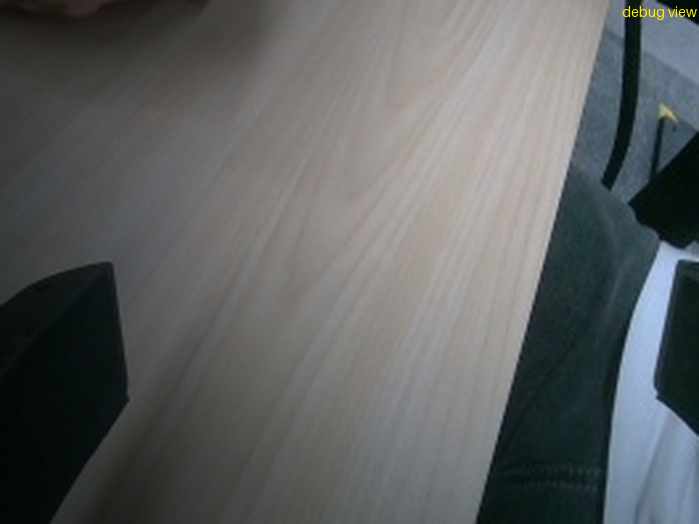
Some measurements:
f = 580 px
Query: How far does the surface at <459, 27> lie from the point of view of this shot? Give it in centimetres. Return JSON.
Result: {"result_cm": 23.7}
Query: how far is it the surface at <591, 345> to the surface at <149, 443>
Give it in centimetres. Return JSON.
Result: {"result_cm": 22.1}
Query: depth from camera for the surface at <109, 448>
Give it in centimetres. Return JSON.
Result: {"result_cm": 13.1}
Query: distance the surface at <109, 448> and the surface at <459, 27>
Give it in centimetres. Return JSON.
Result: {"result_cm": 20.2}
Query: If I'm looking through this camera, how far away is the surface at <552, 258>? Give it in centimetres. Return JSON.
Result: {"result_cm": 29.4}
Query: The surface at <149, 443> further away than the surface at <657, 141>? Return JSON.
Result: {"result": false}
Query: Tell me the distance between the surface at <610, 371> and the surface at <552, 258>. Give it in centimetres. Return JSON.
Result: {"result_cm": 6.1}
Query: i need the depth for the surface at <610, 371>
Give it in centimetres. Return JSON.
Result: {"result_cm": 27.9}
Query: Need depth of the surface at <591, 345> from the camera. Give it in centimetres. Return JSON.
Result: {"result_cm": 28.3}
